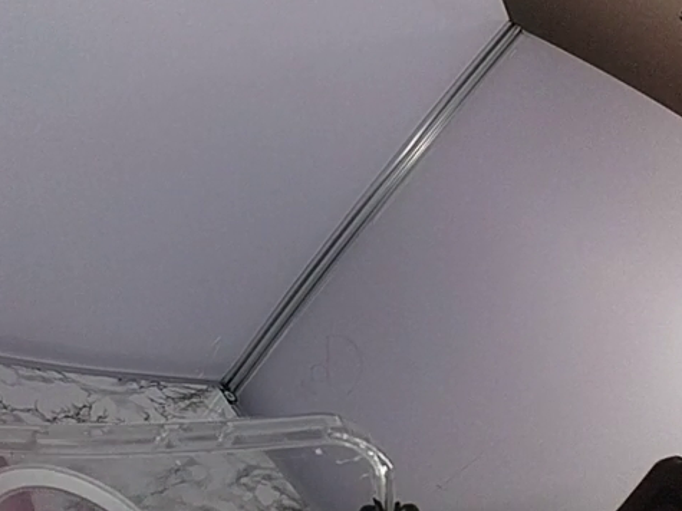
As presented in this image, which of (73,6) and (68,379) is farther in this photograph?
(68,379)

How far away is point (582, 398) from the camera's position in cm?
66.1

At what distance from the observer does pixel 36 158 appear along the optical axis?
0.49m

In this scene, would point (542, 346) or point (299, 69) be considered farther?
point (542, 346)

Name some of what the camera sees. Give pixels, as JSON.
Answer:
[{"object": "phone case", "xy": [241, 472]}]

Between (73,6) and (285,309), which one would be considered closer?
(73,6)

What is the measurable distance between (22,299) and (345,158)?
1.867ft

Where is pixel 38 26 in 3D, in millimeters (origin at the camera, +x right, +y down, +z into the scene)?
(-323, -241, 407)

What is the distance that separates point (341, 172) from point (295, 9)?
1.068 ft

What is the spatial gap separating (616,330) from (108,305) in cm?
78.1

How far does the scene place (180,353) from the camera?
0.84m

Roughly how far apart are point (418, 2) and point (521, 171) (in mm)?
347

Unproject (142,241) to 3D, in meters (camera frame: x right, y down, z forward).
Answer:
(-0.285, -0.021, 0.659)

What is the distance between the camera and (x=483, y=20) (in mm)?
853

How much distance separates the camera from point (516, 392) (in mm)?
717

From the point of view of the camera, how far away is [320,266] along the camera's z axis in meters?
0.95

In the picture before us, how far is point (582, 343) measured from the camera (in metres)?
0.69

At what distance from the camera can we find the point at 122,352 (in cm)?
74.2
